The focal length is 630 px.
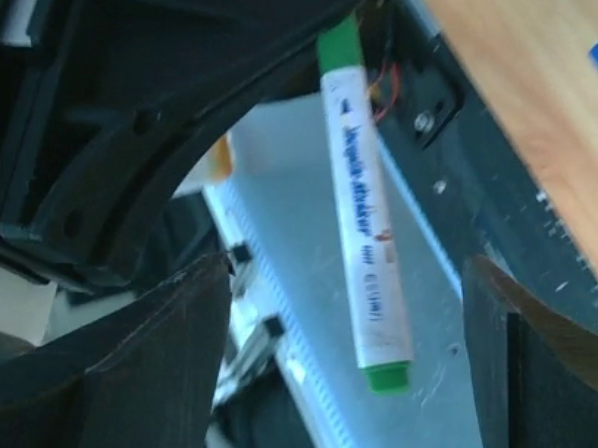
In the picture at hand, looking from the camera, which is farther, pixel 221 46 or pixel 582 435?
pixel 221 46

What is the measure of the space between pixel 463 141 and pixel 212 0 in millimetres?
285

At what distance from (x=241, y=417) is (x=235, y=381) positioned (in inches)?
3.68

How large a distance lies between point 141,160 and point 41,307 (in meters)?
0.05

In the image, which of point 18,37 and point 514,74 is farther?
point 514,74

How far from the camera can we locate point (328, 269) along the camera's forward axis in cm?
68.4

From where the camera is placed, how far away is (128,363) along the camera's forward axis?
8.7 centimetres

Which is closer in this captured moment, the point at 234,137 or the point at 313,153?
the point at 313,153

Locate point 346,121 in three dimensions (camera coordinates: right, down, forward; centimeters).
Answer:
(1.4, -3.0, 18.0)

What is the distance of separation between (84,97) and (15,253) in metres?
0.04

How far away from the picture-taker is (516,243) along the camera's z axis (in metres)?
0.42

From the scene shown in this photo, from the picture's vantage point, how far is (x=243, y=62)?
18.3 centimetres

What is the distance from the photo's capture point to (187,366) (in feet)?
0.37

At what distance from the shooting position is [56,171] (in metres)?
0.17

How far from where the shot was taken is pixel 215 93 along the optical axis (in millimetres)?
185

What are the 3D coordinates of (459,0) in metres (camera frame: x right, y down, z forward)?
(0.107, -0.149, 0.403)

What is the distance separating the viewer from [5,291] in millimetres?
184

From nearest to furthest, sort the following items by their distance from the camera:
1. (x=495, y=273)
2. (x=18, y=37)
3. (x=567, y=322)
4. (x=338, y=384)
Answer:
(x=567, y=322)
(x=495, y=273)
(x=18, y=37)
(x=338, y=384)

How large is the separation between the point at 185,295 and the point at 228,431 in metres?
1.09

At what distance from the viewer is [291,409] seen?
90.6 centimetres

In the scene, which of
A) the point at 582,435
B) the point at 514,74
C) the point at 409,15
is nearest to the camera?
the point at 582,435

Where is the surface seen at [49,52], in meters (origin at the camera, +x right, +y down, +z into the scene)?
(-0.065, -0.046, 0.171)

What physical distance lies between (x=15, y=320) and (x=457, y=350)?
1.286 feet
